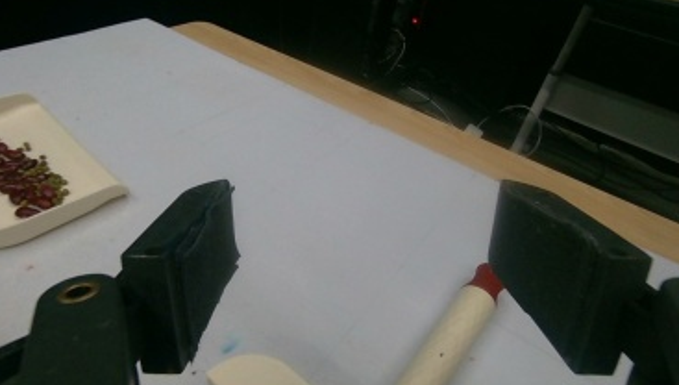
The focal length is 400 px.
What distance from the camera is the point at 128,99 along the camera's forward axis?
1.326 ft

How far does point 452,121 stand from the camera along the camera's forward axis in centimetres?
182.1

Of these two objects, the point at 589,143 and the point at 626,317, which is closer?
the point at 626,317

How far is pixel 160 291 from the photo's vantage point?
0.065 meters

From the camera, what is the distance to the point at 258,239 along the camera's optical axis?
0.289m

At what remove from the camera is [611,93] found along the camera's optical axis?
137.8 cm

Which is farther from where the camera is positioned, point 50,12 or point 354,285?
point 50,12

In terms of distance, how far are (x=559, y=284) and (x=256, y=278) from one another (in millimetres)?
214

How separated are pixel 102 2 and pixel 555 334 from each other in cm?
141.7

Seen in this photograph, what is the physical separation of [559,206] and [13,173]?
36.4cm

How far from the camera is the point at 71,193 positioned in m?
0.295

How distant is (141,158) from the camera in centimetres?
33.8

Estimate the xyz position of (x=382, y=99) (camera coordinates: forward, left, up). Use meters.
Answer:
(0.510, -0.054, 0.118)

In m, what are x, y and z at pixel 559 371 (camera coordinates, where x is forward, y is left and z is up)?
(0.242, -0.132, -0.107)

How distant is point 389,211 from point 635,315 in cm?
26.4

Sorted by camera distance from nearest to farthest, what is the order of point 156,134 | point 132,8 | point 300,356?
point 300,356, point 156,134, point 132,8

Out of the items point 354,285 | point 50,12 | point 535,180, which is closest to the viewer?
point 354,285

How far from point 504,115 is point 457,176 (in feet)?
4.809

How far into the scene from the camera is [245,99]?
1.428 ft

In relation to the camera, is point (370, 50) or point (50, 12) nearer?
point (50, 12)

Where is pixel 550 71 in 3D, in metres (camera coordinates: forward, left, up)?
(1.412, -0.735, 0.423)

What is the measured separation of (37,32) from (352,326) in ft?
4.044

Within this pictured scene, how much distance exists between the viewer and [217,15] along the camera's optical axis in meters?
1.506
